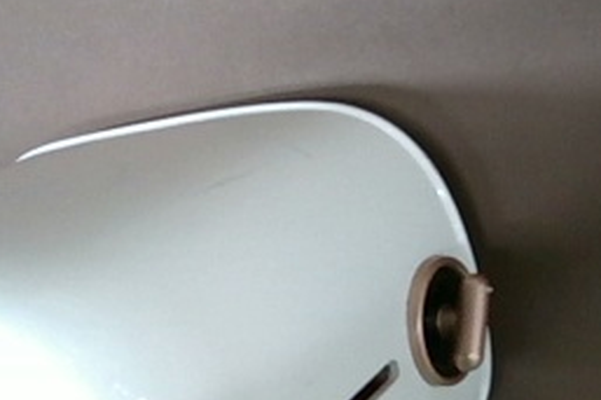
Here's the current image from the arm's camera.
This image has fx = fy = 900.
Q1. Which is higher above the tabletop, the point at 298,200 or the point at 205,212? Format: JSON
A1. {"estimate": "point at 205,212"}

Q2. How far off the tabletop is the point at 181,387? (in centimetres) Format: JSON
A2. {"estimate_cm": 13.8}

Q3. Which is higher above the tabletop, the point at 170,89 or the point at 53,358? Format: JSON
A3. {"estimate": "point at 53,358"}

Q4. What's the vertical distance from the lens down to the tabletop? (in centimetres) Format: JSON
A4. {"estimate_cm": 25.7}

